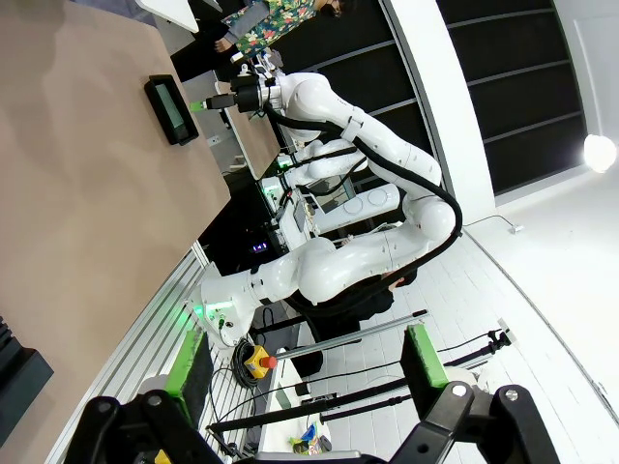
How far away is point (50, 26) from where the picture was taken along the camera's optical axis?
40.0 centimetres

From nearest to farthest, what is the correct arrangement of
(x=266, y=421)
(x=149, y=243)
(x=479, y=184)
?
1. (x=149, y=243)
2. (x=266, y=421)
3. (x=479, y=184)

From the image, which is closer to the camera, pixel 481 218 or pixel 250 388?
pixel 250 388

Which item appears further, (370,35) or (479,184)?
(479,184)

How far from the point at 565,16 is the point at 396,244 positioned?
18.664ft

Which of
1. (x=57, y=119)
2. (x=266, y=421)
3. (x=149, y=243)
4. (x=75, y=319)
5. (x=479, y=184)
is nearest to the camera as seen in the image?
(x=75, y=319)

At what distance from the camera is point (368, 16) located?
3.90m

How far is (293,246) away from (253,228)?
0.917 ft

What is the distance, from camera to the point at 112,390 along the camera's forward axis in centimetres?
51.3

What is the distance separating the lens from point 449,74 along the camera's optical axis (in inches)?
154.45

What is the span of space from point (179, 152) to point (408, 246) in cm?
59.1

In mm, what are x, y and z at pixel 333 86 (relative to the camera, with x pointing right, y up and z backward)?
(322, 1984, -4307)

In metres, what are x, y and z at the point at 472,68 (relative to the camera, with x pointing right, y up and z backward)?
(2.259, 2.338, -4.076)

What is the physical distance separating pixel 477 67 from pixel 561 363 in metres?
3.90

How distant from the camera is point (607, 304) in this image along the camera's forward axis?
2.30m

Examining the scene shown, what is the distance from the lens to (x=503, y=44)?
3.91 m

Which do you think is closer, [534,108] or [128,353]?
[128,353]

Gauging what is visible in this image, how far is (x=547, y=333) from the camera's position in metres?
2.45

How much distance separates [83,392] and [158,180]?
45.9 centimetres

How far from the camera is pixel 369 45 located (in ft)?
13.33

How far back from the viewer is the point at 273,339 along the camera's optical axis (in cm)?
290.9

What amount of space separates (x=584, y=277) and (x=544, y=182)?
7.862 ft

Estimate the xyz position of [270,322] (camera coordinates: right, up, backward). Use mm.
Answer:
(-340, -753, -3032)
